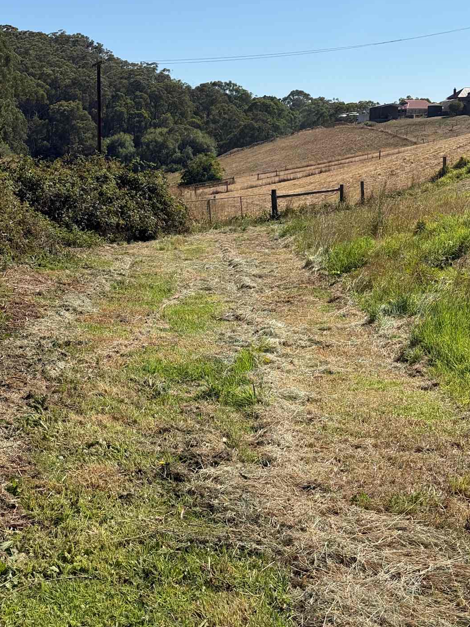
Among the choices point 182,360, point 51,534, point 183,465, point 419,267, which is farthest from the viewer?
point 419,267

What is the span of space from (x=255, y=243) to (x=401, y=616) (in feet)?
46.0

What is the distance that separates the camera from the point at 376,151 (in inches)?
2408

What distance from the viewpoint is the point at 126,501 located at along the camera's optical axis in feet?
12.6

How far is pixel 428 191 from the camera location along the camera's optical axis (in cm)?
2283

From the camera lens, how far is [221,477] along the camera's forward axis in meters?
4.10

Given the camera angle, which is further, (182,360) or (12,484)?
(182,360)

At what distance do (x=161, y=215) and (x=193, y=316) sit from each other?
1143 centimetres

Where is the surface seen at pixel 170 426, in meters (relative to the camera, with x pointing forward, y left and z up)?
(4.94, 0.58, -1.00)

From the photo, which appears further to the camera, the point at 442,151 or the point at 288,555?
the point at 442,151

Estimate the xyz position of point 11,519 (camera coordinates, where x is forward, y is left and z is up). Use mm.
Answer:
(3598, 1447, -1336)

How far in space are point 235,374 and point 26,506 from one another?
2794 mm

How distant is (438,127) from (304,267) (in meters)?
71.2

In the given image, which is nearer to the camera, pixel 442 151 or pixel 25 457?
pixel 25 457

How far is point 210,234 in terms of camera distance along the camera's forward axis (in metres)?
19.7

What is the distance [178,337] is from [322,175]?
42213mm

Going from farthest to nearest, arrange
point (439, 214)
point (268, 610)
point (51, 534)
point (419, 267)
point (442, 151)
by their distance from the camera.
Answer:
point (442, 151) > point (439, 214) > point (419, 267) > point (51, 534) > point (268, 610)

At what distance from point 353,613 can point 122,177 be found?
17.9 meters

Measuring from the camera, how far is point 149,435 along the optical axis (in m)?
4.79

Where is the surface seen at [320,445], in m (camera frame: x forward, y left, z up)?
(4.62, -0.71, -1.09)

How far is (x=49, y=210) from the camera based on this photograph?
1578cm

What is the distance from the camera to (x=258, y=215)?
22.0m

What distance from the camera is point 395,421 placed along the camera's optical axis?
4936mm
